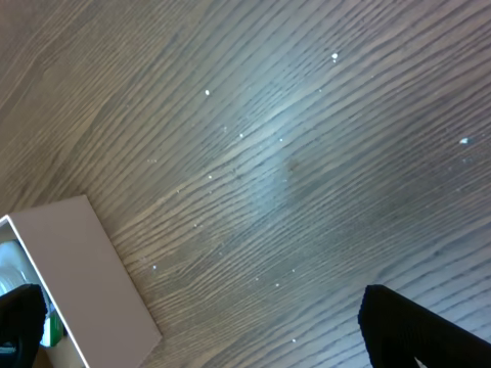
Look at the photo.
With respect to the gripper, is the container at (78, 271) located on the left or on the right?
left
Along the approach direction, how far is the container at (78, 271) past the fingertips, in centimeters?
18.5
